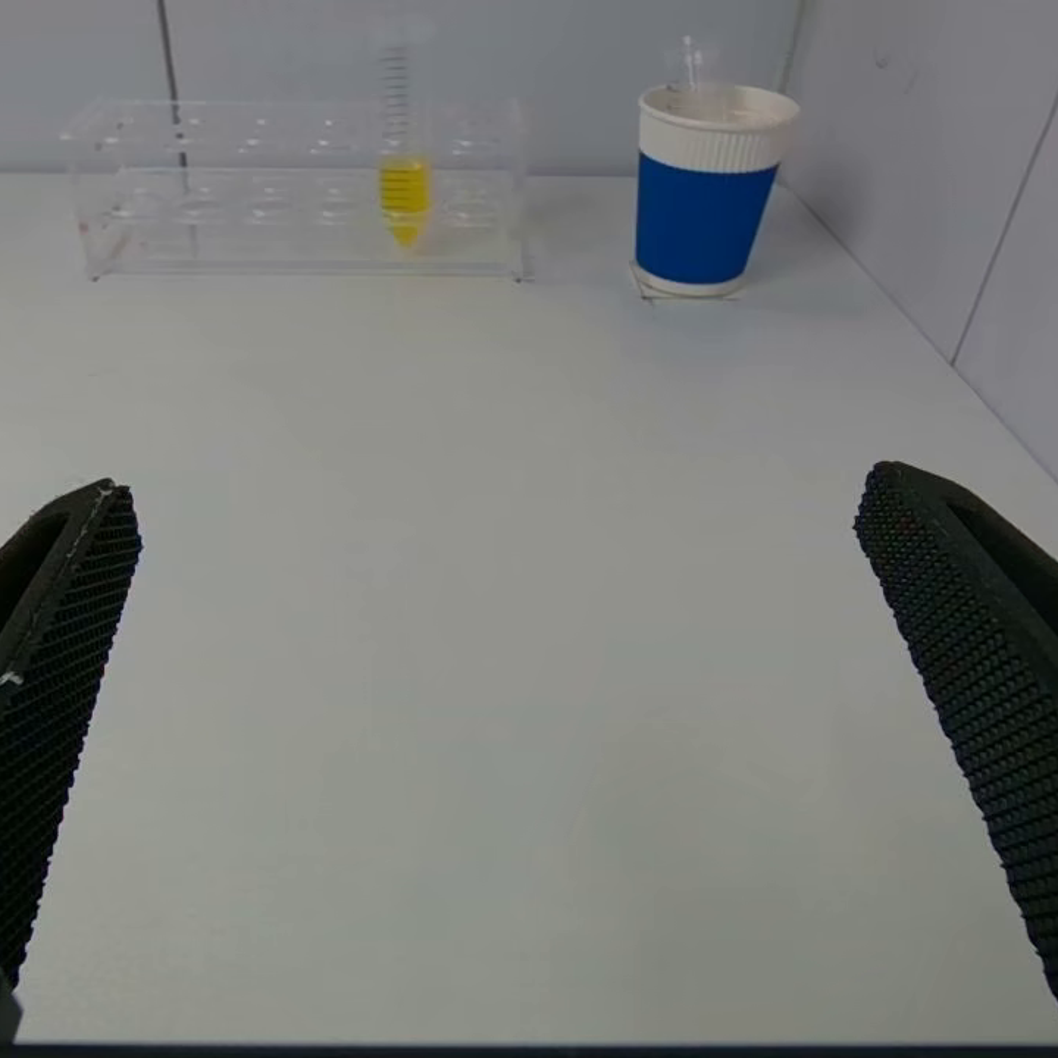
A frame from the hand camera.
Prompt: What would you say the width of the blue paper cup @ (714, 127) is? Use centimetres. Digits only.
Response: 6.2

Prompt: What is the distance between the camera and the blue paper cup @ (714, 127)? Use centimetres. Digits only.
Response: 44.1

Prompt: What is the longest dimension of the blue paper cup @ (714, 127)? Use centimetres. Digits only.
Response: 10.9

